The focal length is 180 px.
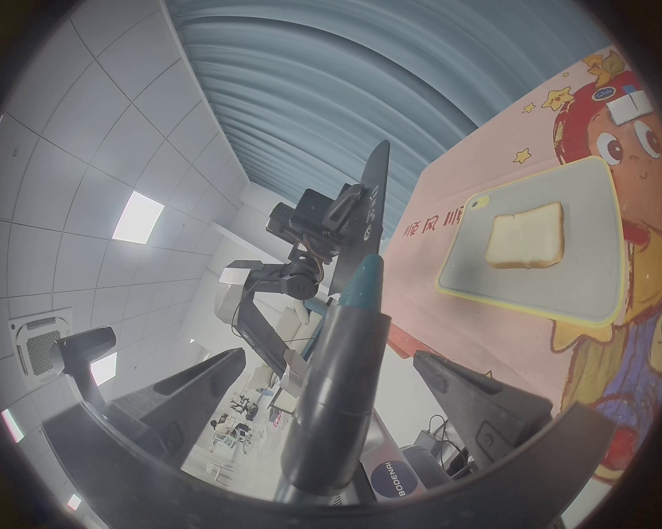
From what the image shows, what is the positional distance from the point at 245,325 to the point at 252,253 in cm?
318.1

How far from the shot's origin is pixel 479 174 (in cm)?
27.4

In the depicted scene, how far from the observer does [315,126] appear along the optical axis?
4.005 ft

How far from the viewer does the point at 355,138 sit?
46.53 inches

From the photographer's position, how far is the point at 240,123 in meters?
1.477

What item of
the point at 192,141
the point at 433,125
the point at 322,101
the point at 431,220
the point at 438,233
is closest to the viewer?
the point at 438,233

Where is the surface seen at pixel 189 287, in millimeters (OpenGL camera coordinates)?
(-2737, -432, -2872)

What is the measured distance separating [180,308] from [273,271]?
3880 millimetres

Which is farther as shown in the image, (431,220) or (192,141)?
(192,141)

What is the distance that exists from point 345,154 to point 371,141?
31.0 cm

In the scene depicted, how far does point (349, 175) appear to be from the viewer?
65.71 inches

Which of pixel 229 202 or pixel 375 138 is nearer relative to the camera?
pixel 375 138

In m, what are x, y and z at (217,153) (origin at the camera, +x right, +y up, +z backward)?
(-1.550, 1.507, -1.922)

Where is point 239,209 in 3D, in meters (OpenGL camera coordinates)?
(-1.786, 1.083, -3.174)

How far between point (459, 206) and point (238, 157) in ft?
9.988

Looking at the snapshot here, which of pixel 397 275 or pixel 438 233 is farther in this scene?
pixel 397 275

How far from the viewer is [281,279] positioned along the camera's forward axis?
0.310 m

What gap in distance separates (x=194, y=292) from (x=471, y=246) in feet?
13.901

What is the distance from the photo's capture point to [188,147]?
1.445 metres

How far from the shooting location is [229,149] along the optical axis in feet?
6.870

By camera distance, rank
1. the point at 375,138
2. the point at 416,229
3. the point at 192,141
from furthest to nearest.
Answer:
1. the point at 192,141
2. the point at 375,138
3. the point at 416,229

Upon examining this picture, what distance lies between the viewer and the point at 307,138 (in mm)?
1402

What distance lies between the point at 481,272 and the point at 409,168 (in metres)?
1.307
